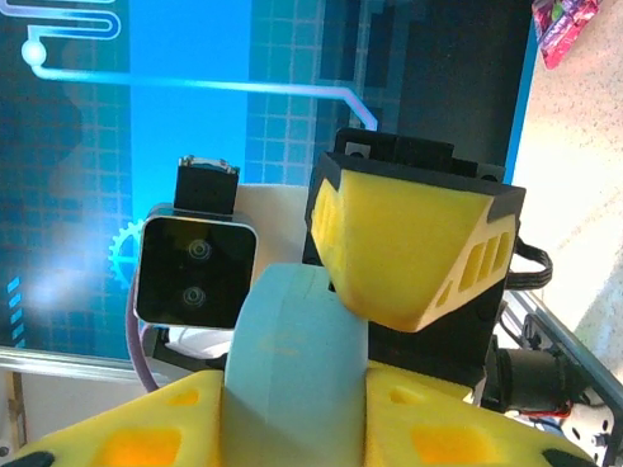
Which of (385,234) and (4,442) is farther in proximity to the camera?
(4,442)

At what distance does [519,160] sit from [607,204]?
0.766 ft

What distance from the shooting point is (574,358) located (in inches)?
20.64

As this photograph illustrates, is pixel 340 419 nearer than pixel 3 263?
Yes

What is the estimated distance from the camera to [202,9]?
733 mm

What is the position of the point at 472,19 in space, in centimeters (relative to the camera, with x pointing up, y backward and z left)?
(31.7, -73.1, -23.8)

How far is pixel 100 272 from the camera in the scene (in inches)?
34.30

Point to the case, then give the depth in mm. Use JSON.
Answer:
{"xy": [298, 373], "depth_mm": 84}

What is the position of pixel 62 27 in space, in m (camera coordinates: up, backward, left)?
(0.324, -0.744, 0.391)

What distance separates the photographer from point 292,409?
3.22 inches

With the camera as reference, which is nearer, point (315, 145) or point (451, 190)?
point (451, 190)

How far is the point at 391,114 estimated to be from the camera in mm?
776

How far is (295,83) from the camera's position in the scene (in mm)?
764

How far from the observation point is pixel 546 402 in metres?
0.51

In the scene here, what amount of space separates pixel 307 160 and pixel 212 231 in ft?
2.09

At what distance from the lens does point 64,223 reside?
0.85 meters

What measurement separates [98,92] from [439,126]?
0.55 metres

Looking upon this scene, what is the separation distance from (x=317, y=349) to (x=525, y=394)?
0.49 meters
